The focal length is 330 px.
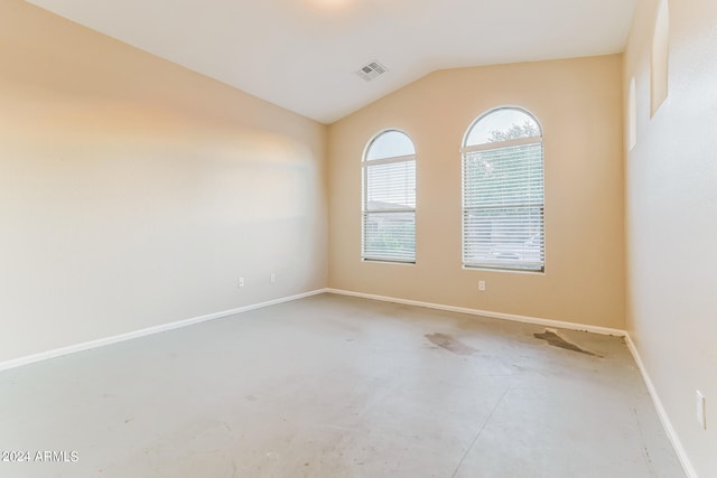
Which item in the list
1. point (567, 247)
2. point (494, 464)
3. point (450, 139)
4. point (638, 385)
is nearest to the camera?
point (494, 464)

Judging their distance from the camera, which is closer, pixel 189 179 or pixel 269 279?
pixel 189 179

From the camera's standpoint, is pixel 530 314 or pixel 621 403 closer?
pixel 621 403

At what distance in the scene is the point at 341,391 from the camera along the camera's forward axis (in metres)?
2.31

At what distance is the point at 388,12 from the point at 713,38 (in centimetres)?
275

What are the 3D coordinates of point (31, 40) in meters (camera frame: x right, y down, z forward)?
(-2.79, -1.70, 2.83)

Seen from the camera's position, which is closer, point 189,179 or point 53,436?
point 53,436

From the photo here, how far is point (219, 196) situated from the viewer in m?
4.26

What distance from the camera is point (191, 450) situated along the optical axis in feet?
5.49

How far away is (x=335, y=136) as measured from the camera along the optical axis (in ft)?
18.9

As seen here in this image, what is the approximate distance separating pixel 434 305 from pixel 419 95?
3.03 m

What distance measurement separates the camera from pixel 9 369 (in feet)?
8.71

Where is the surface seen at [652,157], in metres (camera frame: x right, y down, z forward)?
(2.00, -0.56, 2.25)

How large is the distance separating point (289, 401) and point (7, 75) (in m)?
3.46

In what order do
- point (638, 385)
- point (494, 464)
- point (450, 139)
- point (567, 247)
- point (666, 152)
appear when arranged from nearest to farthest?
point (494, 464)
point (666, 152)
point (638, 385)
point (567, 247)
point (450, 139)

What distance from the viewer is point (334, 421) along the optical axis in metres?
1.93

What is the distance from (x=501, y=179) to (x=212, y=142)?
370 centimetres

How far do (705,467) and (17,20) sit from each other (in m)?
5.24

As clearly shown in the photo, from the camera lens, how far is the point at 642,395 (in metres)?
2.22

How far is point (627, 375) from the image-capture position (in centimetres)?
253

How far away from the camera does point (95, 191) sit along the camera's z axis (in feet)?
10.5

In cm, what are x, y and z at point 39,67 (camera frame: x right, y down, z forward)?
(-276, -149, 287)

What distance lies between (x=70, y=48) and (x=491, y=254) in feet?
16.3
